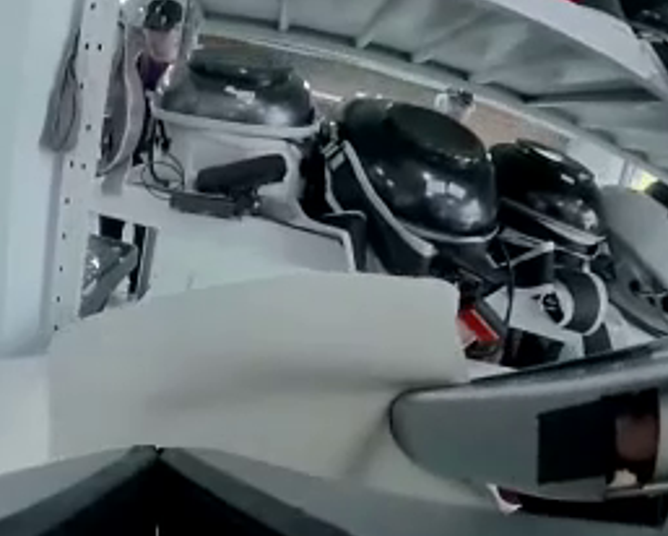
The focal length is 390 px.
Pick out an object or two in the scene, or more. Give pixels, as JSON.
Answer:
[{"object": "pillow", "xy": [300, 370]}]

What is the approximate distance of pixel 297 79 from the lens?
0.672 metres

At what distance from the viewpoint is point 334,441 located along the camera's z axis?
0.146 m

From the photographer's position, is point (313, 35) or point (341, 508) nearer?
point (341, 508)

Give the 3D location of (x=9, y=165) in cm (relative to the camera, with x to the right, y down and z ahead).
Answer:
(-40.7, -14.3, 37.8)

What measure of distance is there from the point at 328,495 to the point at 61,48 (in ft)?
1.976

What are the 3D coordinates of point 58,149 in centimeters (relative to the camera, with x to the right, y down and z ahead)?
(-37.9, -18.0, 45.2)

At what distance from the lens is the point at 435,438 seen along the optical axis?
0.439 feet

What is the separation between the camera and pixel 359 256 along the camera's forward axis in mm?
539

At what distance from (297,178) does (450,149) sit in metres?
0.234

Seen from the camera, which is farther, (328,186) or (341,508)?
(328,186)

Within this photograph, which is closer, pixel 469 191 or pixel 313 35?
pixel 469 191

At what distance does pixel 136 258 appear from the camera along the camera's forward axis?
3.757 feet

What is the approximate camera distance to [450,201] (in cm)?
57.9

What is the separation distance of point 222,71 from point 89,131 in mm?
227

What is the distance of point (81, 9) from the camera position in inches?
16.54

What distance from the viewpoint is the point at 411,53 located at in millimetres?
1024

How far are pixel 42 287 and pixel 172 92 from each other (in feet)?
1.301
